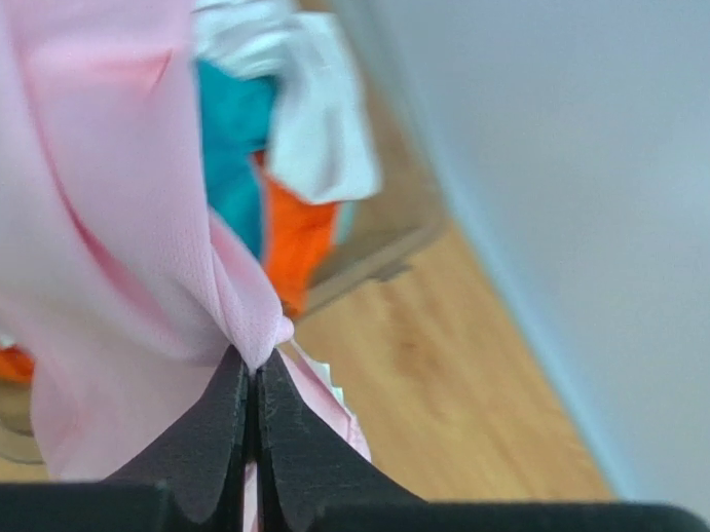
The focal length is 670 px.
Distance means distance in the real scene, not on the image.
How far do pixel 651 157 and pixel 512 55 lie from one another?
149mm

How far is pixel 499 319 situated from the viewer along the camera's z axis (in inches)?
30.52

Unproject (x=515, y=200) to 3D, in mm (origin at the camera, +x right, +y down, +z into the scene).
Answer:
(161, -67, 718)

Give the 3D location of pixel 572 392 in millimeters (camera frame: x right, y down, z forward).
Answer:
(255, 152, 838)

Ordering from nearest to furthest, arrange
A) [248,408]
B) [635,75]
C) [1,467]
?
[248,408], [1,467], [635,75]

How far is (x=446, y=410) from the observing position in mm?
693

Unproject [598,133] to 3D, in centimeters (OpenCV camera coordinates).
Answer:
(21.1, -11.7, 62.6)

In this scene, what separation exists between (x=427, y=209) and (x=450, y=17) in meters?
0.19

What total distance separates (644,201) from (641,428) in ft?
1.01

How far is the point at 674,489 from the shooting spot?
0.85 metres

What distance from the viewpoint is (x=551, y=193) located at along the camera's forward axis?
0.69 meters

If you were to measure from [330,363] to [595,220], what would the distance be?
0.973 feet

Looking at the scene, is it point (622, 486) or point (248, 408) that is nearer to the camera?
point (248, 408)

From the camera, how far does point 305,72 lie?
16.39 inches

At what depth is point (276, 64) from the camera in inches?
16.14

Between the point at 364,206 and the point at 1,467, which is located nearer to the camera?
the point at 1,467

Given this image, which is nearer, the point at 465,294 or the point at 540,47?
the point at 540,47

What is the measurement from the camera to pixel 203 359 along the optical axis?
0.14 m

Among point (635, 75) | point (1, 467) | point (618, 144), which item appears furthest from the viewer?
point (618, 144)

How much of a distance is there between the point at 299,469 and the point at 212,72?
341 millimetres

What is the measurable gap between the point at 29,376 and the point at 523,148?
496 millimetres

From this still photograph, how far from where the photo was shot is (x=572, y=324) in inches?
30.54

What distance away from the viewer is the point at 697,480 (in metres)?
0.82
